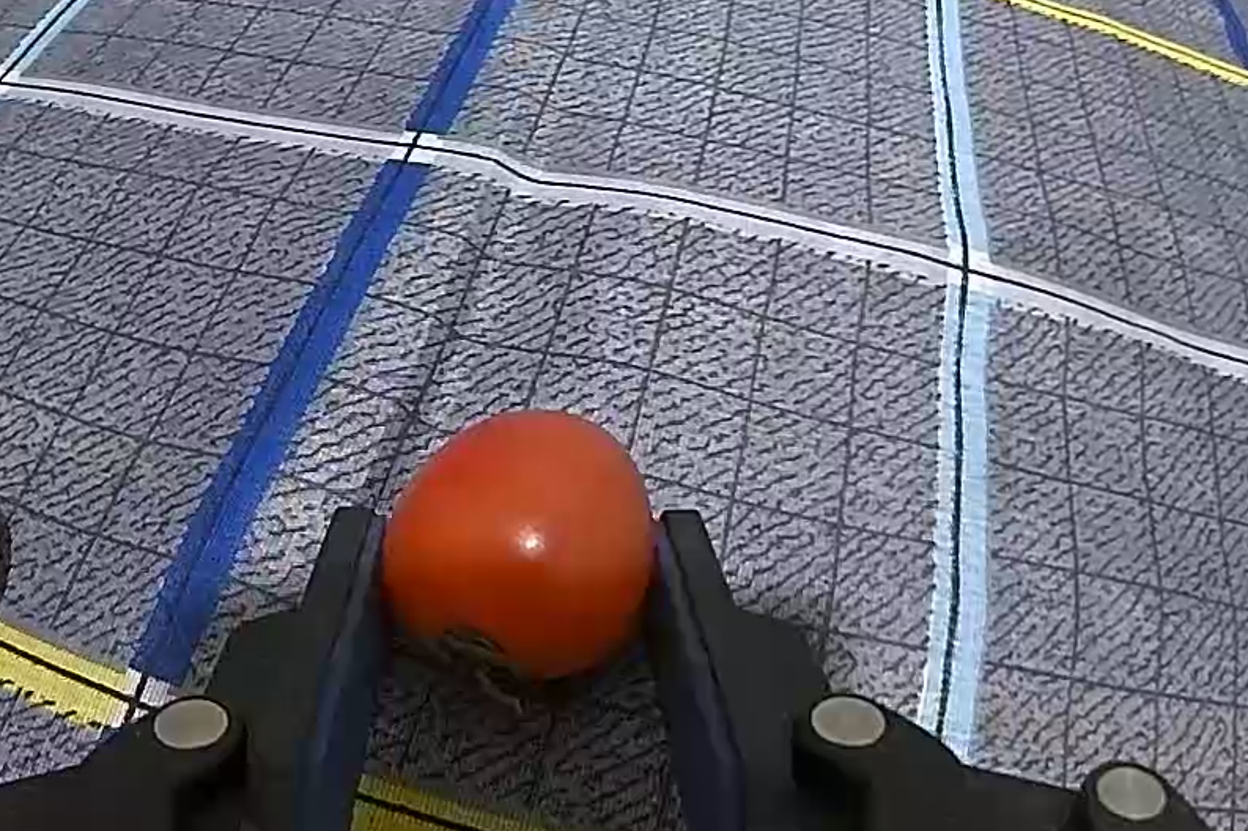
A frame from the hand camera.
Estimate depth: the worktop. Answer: 18.8 cm
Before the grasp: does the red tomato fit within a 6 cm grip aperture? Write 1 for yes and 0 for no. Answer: 1
